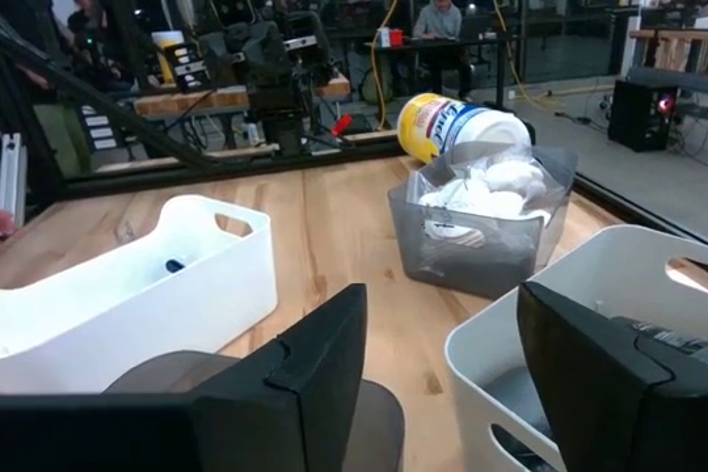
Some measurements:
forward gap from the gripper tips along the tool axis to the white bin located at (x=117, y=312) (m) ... 0.126
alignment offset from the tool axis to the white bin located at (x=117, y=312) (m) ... left 0.187, down 0.079
